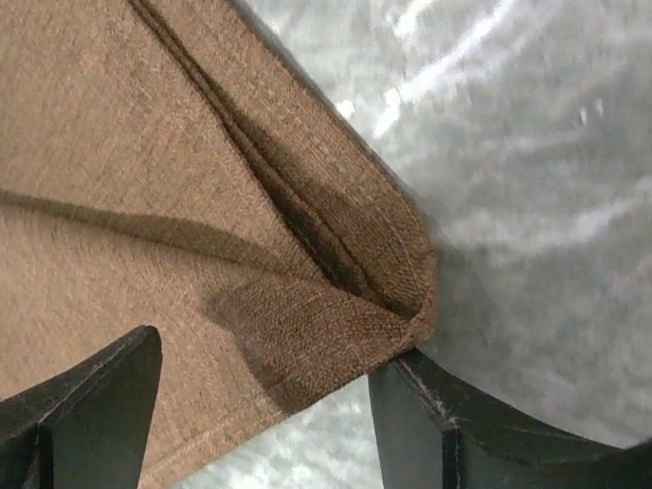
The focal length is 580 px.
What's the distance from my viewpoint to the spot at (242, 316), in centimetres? roughly 16.7 centimetres
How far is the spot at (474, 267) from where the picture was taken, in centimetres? roughly 13.5 centimetres
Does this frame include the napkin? yep
